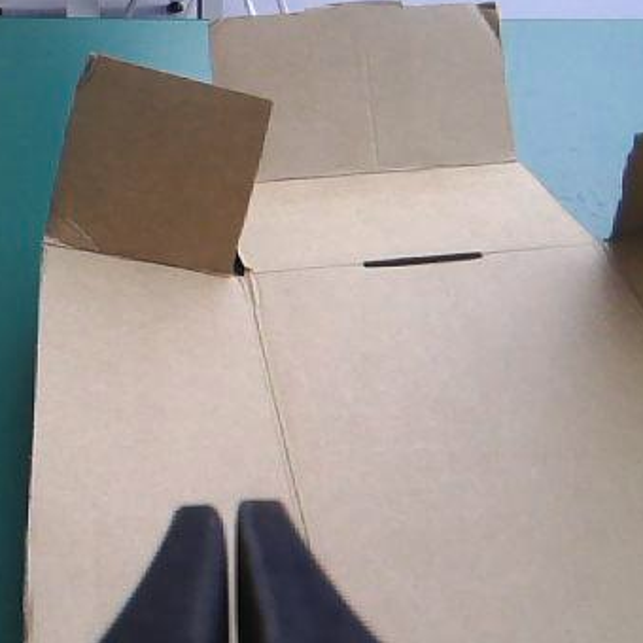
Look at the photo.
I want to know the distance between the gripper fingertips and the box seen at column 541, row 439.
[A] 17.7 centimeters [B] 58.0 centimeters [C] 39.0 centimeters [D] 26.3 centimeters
D

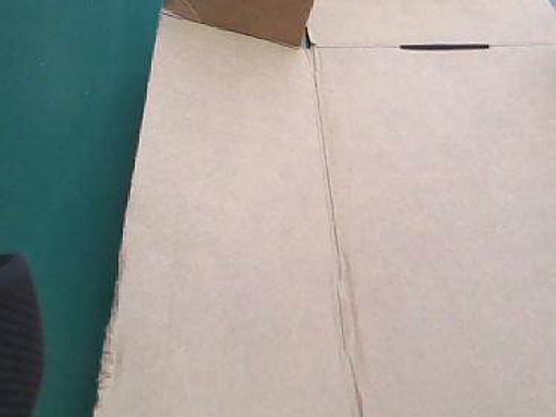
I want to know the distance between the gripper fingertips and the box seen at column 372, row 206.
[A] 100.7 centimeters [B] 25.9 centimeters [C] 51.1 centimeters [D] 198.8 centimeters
B

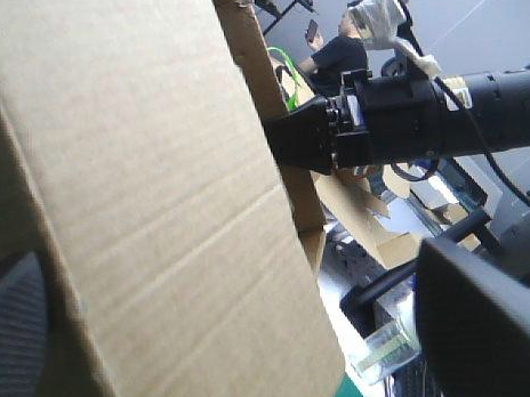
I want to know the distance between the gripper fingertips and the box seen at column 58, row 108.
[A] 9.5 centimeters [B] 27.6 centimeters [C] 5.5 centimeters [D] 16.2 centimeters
C

